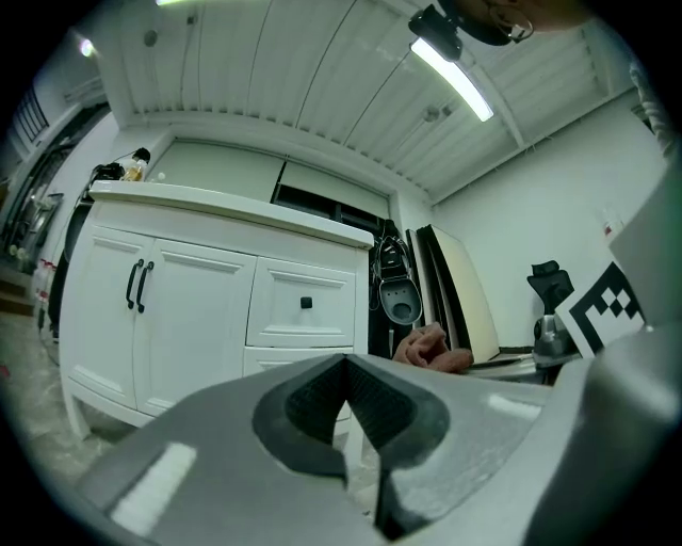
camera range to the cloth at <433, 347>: 12 centimetres
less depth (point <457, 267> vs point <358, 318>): point <358, 318>
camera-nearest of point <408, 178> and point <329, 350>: point <329, 350>
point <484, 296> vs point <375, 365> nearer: point <375, 365>
